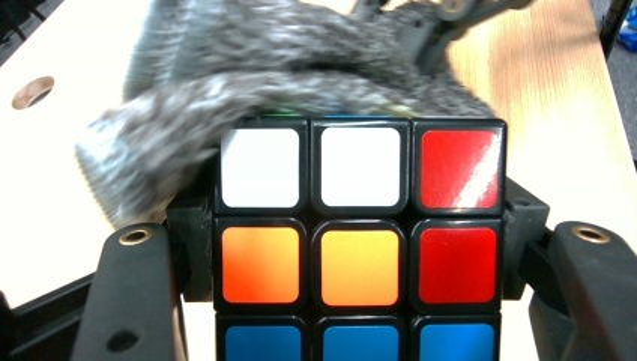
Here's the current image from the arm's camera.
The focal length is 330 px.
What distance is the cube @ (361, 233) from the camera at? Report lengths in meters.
0.072 m
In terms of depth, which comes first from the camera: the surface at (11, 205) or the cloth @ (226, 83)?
the cloth @ (226, 83)
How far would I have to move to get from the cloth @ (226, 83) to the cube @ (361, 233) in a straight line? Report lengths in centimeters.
4.9 cm
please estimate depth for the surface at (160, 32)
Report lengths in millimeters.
81 mm
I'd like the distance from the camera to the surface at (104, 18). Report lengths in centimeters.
39.8 cm
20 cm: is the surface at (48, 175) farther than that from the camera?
yes
